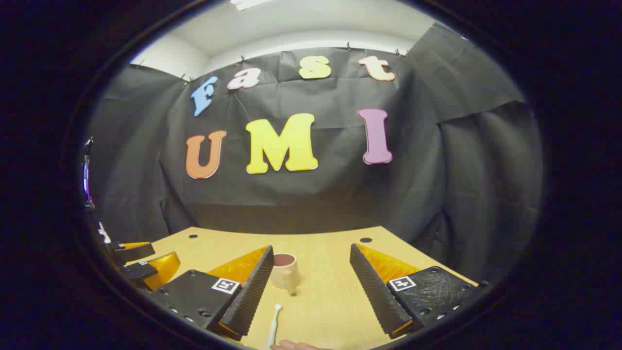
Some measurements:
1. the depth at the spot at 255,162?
about 72 cm
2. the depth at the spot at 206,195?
about 72 cm
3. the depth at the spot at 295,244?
about 62 cm
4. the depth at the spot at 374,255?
about 11 cm
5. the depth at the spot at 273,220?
about 72 cm
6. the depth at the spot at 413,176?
about 65 cm
